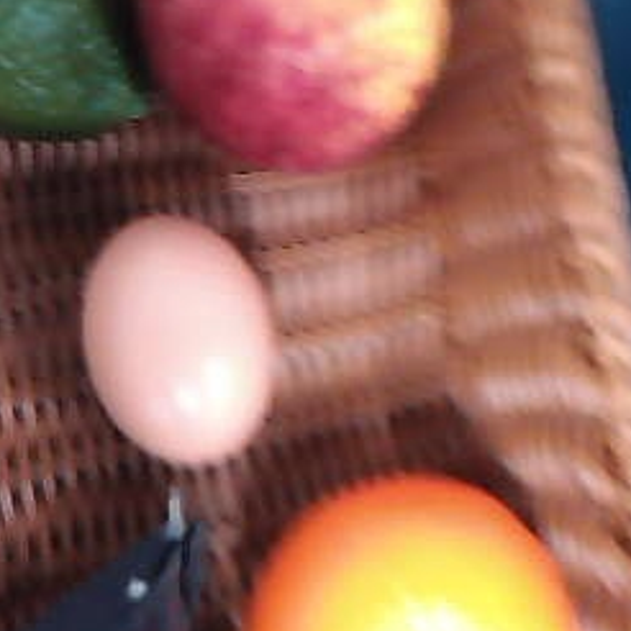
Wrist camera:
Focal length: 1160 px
Estimate how far from the lens the red-yellow apple is. Tell me briefly.
=> The depth is 248mm.
How wide is the pale egg, for grasping purposes? Tell me briefly.
=> 44mm
How far does the pale egg lie from the point of view of this shot? Tell me briefly.
=> 267mm from the camera.
